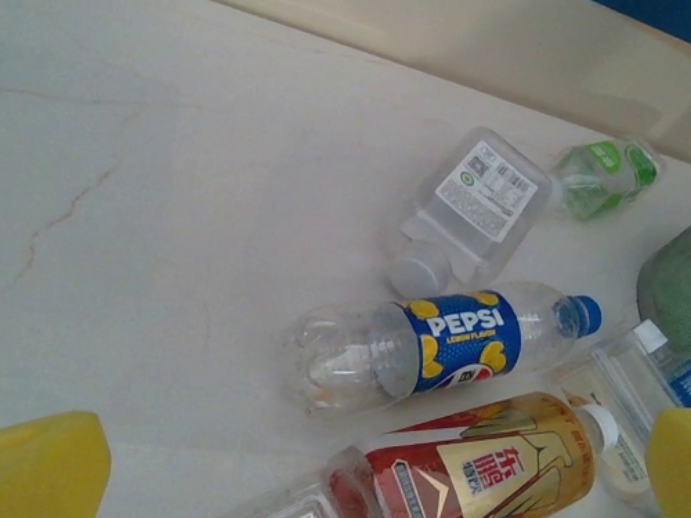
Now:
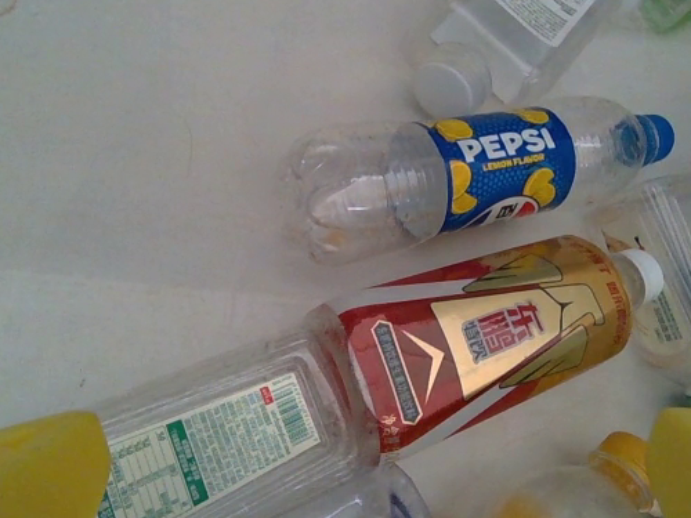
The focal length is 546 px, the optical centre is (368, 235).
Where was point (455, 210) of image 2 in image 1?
[425, 375]
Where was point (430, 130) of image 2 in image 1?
[405, 309]
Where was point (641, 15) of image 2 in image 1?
[566, 207]
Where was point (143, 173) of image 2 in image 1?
[168, 347]
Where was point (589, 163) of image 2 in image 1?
[532, 336]
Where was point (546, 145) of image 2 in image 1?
[497, 323]
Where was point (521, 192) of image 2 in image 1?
[478, 360]
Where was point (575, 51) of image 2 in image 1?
[514, 243]
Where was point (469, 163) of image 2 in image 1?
[436, 337]
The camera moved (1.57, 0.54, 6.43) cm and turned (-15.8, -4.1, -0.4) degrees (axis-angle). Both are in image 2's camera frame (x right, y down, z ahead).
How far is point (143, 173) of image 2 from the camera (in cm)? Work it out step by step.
Same point in image 1: (168, 347)
Lens distortion: small
Without the rotation = (168, 347) rotated by (15.8, 4.1, 0.4) degrees = (214, 193)
Parallax in x = 214 - 143 = 71 px
Pixels from centre = 214 - 368 = -154 px
Depth = (focal length * move right - pixels from centre * move ahead) / parallax = (546 * 1.57 - (-154) * 6.43) / 71 = (857.22 - (-990.22)) / 71 = 1847.44 / 71 = 26.0 cm
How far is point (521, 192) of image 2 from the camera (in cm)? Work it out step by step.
Same point in image 1: (478, 360)
Lens distortion: small
Without the rotation = (478, 360) rotated by (15.8, 4.1, 0.4) degrees = (516, 209)
Parallax in y = 209 - 192 = 17 px
Pixels from centre = 209 - 235 = -26 px
Depth = (focal length * move down - pixels from centre * move ahead) / parallax = (546 * 0.54 - (-26) * 6.43) / 17 = (294.84 - (-167.18)) / 17 = 462.02 / 17 = 27.2 cm
